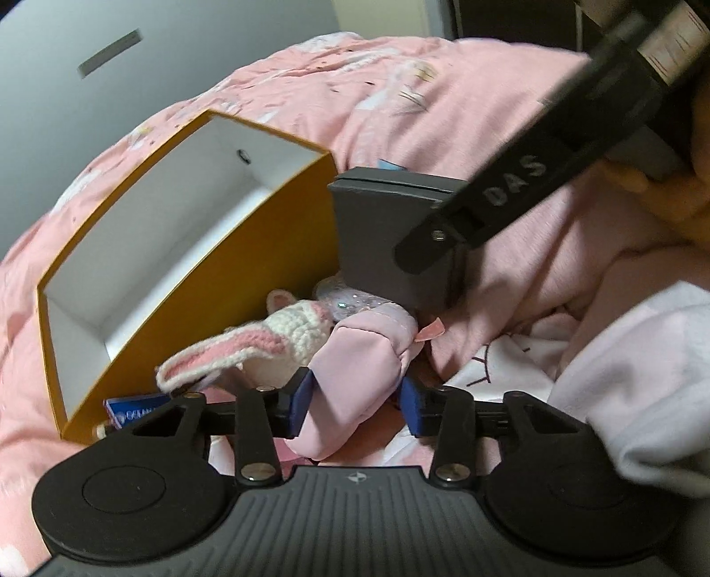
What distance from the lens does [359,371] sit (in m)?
0.147

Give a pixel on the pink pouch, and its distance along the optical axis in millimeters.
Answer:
[355, 377], 146 millimeters

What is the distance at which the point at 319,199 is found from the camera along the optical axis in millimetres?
233

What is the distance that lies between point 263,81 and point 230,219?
813 millimetres

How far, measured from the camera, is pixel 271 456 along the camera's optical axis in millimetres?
67

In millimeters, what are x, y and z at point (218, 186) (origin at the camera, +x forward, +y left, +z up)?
(378, 175, 140)

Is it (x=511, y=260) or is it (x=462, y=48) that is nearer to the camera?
(x=511, y=260)

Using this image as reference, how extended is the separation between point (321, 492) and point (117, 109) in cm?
226.2

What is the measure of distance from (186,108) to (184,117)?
0.899 feet

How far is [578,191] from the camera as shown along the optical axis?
5.32 inches

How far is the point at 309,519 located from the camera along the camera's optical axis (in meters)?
0.048

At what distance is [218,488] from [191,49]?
237.6 cm

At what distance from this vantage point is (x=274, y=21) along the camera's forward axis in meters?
1.690

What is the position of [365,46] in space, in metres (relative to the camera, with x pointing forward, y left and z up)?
(0.747, -0.023, 0.713)

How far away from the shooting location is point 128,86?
52.16 inches

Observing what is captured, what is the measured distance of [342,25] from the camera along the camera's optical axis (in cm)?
199.3

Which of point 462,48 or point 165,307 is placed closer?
point 165,307

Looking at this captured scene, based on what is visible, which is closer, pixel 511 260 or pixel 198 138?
pixel 511 260
